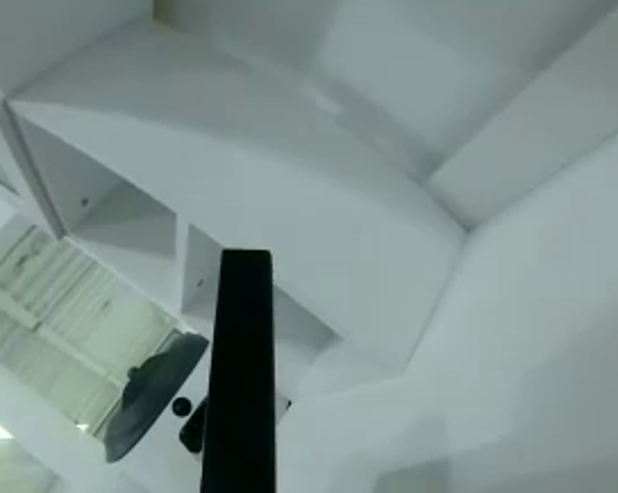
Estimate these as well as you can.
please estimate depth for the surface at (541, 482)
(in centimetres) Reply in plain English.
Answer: The range from the camera to the surface at (541, 482) is 11.7 cm.
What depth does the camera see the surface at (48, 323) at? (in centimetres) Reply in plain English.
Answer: The distance between the lens and the surface at (48, 323) is 221.8 cm.
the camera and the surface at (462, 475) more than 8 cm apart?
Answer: Yep
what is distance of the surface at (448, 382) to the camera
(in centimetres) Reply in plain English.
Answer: The depth of the surface at (448, 382) is 23.6 cm.
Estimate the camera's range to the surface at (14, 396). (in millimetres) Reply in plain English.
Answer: The surface at (14, 396) appears at a camera distance of 1070 mm.
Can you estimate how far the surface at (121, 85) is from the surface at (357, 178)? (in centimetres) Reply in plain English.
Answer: The Euclidean distance from the surface at (357, 178) to the surface at (121, 85) measures 27.2 cm.
